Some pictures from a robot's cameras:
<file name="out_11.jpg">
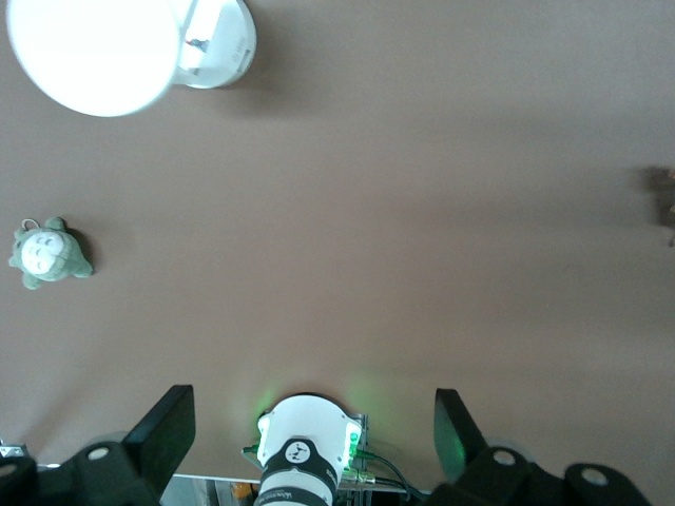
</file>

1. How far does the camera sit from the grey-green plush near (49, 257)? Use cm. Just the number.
57.1
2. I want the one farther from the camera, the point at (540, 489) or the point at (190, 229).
point at (190, 229)
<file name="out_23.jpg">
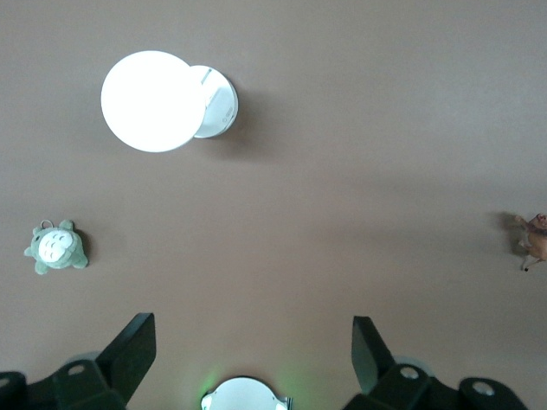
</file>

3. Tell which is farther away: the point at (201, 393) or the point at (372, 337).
point at (201, 393)
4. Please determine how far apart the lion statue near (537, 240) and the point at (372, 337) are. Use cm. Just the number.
60.7
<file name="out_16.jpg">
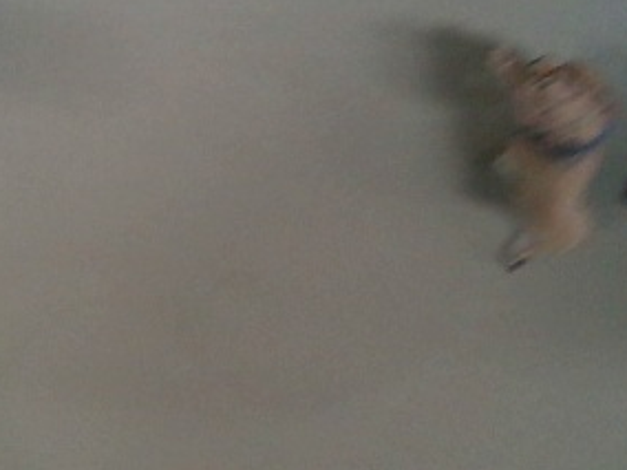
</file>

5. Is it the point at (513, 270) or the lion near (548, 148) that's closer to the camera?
lion near (548, 148)
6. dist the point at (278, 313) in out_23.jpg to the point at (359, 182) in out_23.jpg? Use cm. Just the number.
31.0
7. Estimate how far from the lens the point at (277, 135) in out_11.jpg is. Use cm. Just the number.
53.5
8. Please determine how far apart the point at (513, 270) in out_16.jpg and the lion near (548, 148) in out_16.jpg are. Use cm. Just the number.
12.0
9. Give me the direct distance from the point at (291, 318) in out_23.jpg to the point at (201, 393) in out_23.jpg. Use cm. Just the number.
27.6
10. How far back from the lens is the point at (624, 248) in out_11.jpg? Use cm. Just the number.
56.5
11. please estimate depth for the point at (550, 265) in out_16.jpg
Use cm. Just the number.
43.3
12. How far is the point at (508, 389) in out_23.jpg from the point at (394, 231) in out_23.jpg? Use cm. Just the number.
55.6
